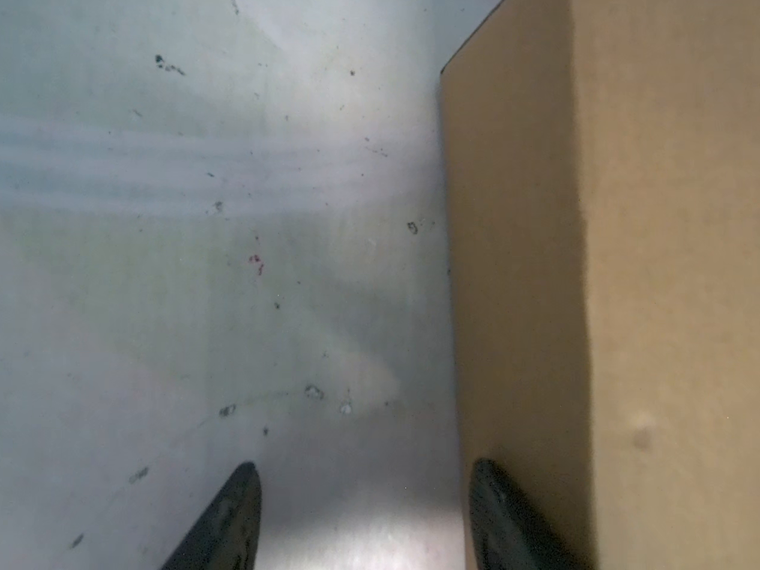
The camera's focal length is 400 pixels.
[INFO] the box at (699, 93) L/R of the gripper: Right
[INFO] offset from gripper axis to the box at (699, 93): Right by 6.3 cm / up by 7.8 cm
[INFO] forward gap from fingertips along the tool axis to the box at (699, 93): 1.6 cm
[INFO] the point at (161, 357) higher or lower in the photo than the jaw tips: Higher
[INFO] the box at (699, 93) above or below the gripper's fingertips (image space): Above
